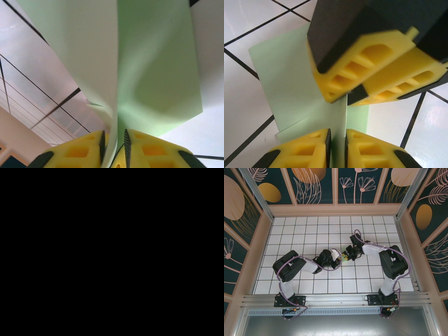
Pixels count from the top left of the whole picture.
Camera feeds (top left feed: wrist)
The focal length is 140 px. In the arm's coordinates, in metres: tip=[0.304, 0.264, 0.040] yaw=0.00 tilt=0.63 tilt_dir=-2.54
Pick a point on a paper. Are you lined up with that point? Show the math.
Paper: at (157, 70)
Spot straight below the gripper: (129, 112)
Offset right in the picture ≈ 0.012 m
Offset up in the picture ≈ 0.045 m
Picture right, in the arm's axes = (cos(yaw), sin(yaw)) = (cos(0.00), sin(0.00)) = (1.000, 0.000)
Picture up, in the arm's axes = (-sin(yaw), cos(yaw)) = (0.000, 1.000)
Move = offset right × picture right + offset up × picture up = 0.012 × (1.000, 0.000) + 0.045 × (0.000, 1.000) = (0.012, 0.045) m
New position = tip + move = (0.304, 0.264) + (0.012, 0.045) = (0.316, 0.309) m
Length of the move = √(0.012² + 0.045²) = 0.047 m
Lined up (within 0.02 m)? 0.047 ≥ 0.02, so no
